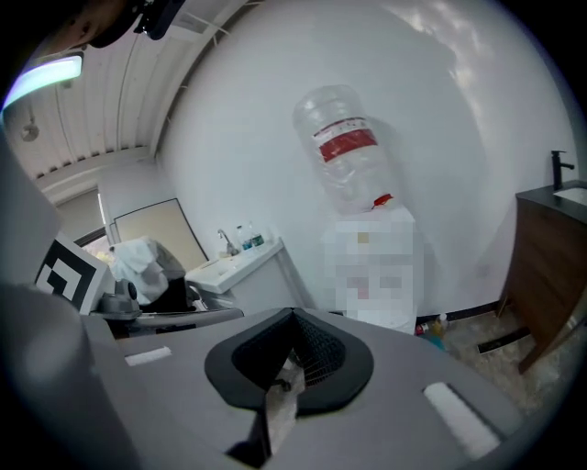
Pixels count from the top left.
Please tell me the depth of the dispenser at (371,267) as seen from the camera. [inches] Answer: Roughly 16.7 in.
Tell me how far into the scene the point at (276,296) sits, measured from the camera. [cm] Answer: Approximately 83.2 cm.
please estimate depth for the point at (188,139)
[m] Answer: About 0.958 m from the camera.
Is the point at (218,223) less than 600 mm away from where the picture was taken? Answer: No.
